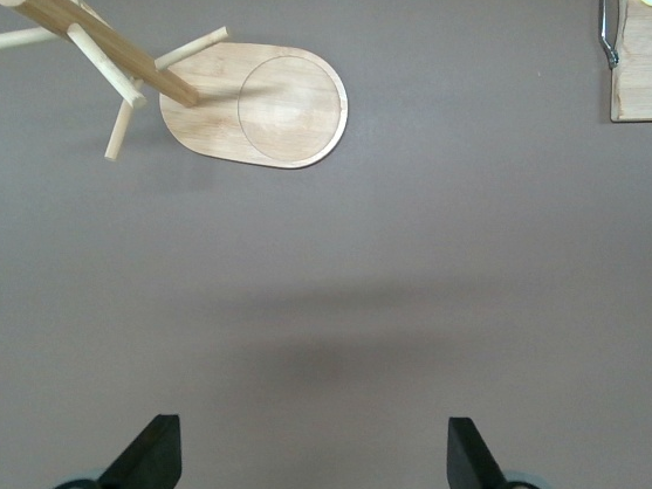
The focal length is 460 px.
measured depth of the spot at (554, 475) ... 576 millimetres
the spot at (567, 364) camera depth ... 560 millimetres
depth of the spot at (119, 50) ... 350 millimetres
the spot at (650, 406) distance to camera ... 561 millimetres
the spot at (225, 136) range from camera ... 544 millimetres
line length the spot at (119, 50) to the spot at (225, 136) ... 199 millimetres
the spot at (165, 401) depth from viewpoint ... 590 millimetres
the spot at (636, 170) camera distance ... 530 millimetres
